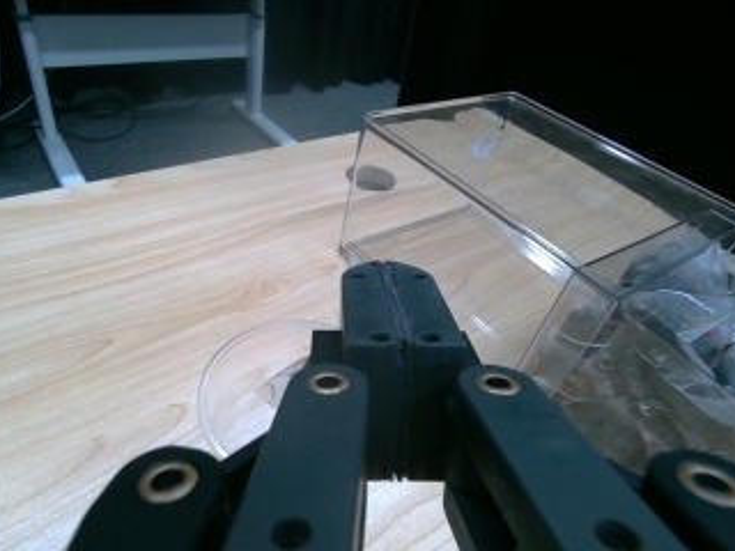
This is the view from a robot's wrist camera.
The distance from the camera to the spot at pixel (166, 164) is 155.8 cm.
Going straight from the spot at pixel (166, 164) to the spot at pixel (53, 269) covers 136.8 cm.
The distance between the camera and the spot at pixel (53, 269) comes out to 31.2 cm.
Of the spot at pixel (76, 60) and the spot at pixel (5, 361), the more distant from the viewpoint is the spot at pixel (76, 60).
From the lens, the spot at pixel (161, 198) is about 39.3 cm away.
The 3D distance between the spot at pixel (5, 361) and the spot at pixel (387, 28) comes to 236.0 cm.
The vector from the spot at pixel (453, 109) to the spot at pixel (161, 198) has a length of 23.7 cm.
